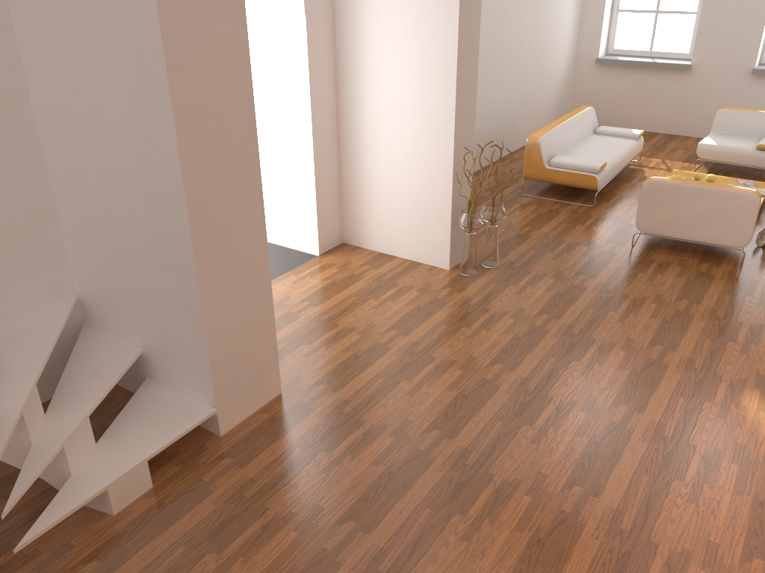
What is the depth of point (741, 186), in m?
7.013
